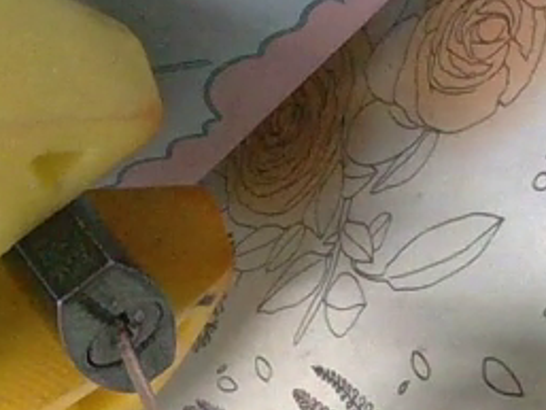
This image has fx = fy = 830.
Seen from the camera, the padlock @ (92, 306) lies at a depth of 9.2 centimeters.
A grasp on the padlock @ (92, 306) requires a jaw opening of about 1.1 centimeters.
